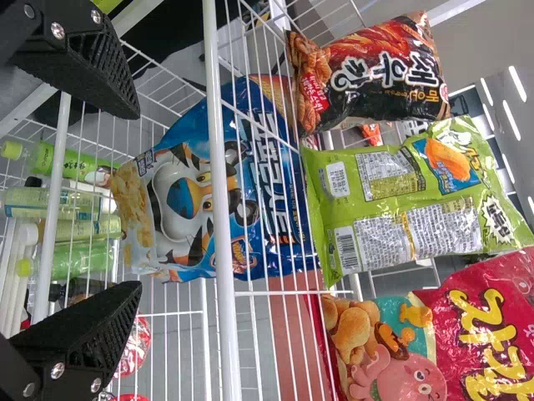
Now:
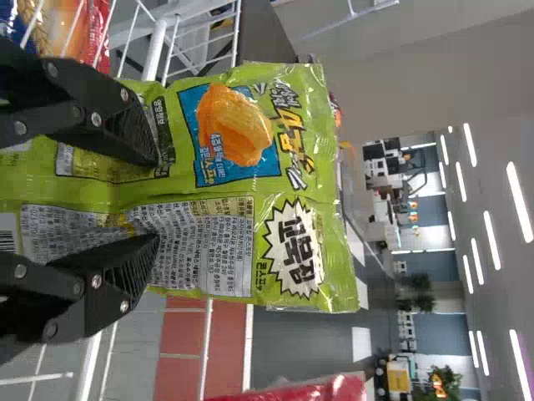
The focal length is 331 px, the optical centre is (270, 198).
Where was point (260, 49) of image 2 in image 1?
hidden
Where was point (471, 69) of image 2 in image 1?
[513, 12]
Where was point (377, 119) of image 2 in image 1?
hidden
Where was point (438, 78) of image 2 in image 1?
[479, 30]
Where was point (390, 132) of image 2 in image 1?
hidden
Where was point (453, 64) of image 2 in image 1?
[493, 13]
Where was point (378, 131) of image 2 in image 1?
hidden
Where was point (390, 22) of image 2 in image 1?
out of view
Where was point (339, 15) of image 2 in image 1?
out of view
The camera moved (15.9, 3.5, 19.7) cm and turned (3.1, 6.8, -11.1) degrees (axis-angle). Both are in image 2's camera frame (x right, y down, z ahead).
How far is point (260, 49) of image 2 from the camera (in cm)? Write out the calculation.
Match in image 1: hidden, so can't triangulate
Depth ≈ 112.3 cm
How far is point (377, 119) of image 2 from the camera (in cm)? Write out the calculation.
Match in image 1: hidden, so can't triangulate
Depth ≈ 192.9 cm
